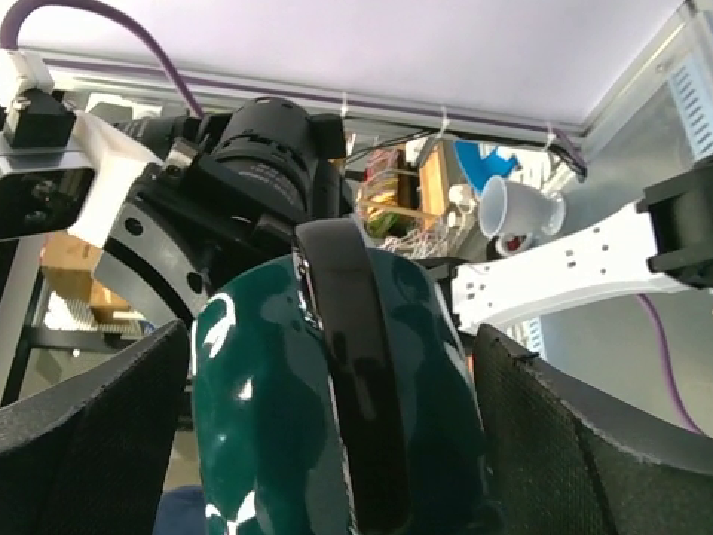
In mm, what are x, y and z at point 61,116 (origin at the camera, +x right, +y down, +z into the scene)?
(-115, -59, 222)

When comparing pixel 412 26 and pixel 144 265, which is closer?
pixel 144 265

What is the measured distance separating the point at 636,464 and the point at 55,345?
420.6cm

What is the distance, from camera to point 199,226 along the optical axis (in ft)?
0.748

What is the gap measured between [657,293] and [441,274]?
9.51 inches

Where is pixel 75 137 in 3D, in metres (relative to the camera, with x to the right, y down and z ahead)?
(-0.117, -0.054, 0.236)

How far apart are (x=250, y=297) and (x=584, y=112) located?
2.385 ft

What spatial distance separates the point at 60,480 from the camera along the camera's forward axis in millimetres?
74

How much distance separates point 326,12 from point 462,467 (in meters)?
0.590

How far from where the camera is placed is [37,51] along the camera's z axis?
0.665 metres

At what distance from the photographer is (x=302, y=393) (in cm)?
13.8

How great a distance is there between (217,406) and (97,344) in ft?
13.189

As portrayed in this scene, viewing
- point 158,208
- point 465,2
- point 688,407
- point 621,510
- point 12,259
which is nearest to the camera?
point 621,510

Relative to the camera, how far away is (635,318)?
0.657 m

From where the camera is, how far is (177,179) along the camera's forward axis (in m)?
0.231

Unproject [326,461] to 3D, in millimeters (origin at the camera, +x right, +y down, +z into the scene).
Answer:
(-7, 43, 131)

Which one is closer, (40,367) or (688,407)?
(688,407)

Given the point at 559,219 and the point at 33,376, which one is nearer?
the point at 559,219

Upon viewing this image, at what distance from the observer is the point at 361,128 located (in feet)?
2.485

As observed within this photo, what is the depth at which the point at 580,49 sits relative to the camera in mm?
669

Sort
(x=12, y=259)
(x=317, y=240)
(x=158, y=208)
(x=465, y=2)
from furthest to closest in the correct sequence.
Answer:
(x=12, y=259)
(x=465, y=2)
(x=158, y=208)
(x=317, y=240)

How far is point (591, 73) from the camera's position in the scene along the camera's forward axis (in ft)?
2.305

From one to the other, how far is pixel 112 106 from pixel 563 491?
0.786 meters
